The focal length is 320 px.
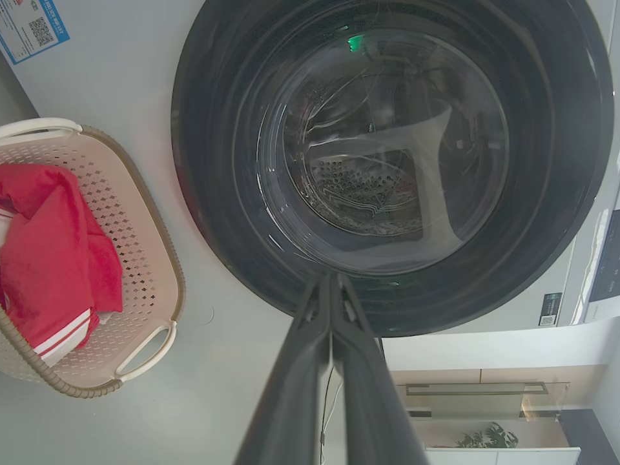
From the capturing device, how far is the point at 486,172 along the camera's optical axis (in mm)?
362

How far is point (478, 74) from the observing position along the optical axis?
323 mm

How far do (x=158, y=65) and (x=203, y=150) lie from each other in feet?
0.333

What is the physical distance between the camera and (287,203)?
1.408 feet

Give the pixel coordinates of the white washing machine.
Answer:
(116, 84)

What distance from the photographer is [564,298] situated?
0.443 meters

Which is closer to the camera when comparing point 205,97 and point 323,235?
point 205,97

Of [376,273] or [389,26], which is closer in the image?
[389,26]

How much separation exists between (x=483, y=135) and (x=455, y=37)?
0.106 meters

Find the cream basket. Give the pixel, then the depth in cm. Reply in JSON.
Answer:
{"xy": [124, 193], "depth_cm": 40.7}

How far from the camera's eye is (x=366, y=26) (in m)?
0.318

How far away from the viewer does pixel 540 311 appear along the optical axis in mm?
457

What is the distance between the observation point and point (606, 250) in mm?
402

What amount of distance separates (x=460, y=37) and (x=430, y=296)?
0.300 metres

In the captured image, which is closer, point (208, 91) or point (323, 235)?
point (208, 91)

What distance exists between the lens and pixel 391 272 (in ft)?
1.433

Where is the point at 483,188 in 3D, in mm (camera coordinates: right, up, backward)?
(207, 52, -368)

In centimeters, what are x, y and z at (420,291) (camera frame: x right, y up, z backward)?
(15.2, -8.1, -42.4)

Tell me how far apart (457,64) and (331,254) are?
271 mm
